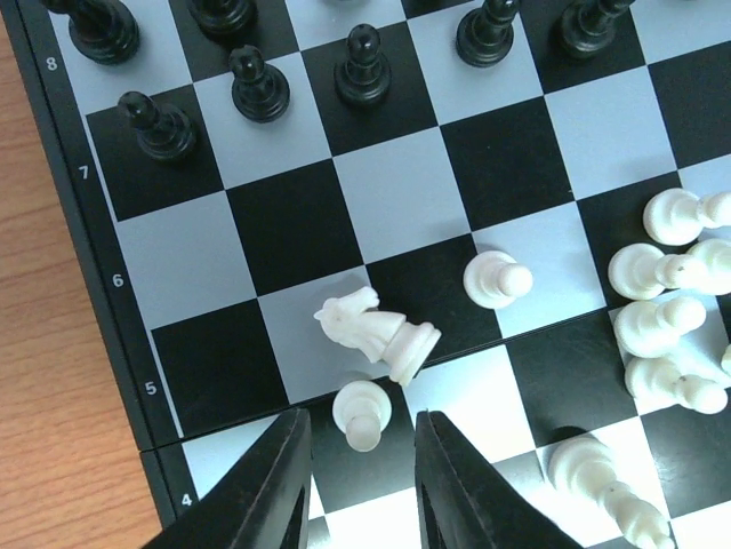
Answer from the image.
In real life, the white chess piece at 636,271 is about 24 millimeters long.
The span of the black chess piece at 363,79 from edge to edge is 14 millimeters.
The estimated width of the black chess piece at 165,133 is 13 millimeters.
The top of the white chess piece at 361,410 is 27 millimeters above the table.
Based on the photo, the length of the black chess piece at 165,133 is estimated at 23 millimeters.
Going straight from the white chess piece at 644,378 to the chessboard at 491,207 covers 62 millimeters.
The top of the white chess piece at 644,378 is 25 millimeters above the table.
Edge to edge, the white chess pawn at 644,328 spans 21 millimeters.
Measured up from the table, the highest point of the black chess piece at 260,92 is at 32 millimeters.
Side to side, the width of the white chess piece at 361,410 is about 15 millimeters.
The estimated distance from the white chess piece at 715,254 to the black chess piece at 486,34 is 85 millimeters.
